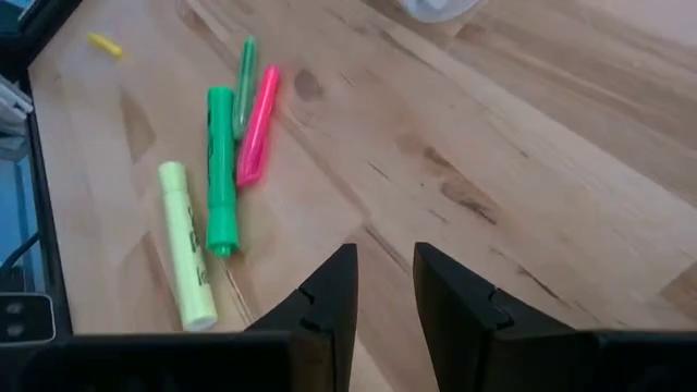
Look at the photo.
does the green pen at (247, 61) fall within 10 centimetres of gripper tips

no

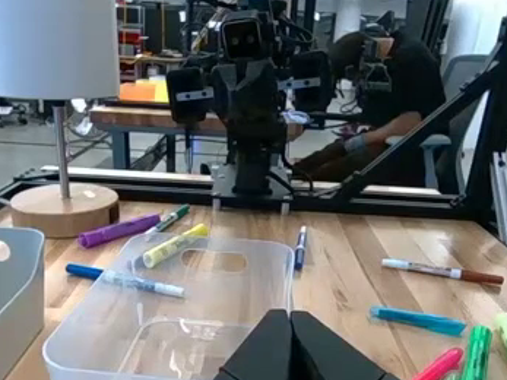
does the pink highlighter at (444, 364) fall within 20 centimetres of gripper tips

no

